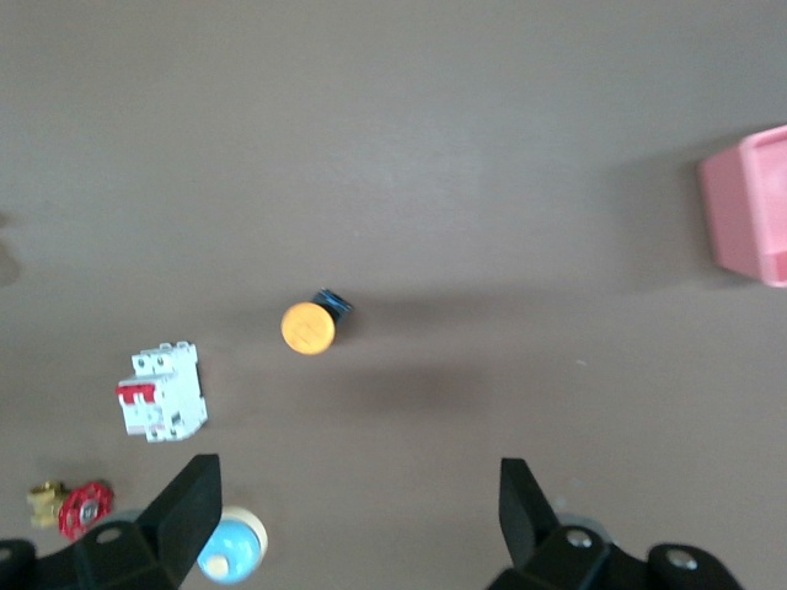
The breaker left or right of gripper?
(a) left
(b) right
=> (a) left
Where is the yellow button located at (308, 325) relative to the pink box located at (744, 178) in the image, left or right?
(a) right
(b) left
=> (b) left
To get the yellow button onto the pink box located at (744, 178), is the required image direction down or up?
(a) down
(b) up
=> (b) up
